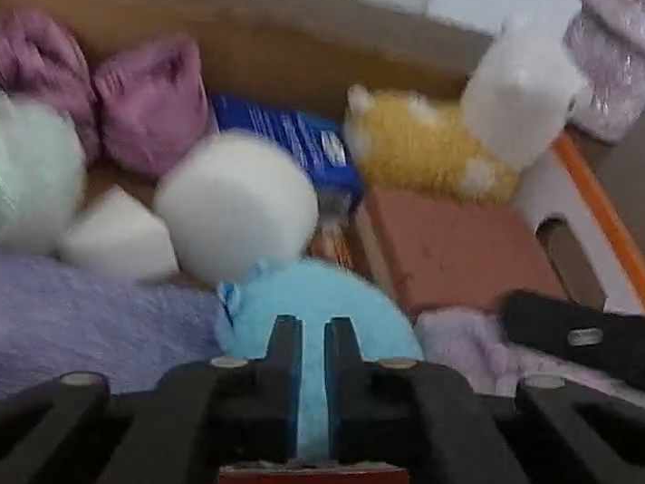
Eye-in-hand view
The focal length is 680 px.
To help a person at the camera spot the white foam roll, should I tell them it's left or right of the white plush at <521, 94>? Left
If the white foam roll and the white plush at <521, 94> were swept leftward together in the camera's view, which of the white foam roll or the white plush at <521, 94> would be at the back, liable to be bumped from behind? The white plush
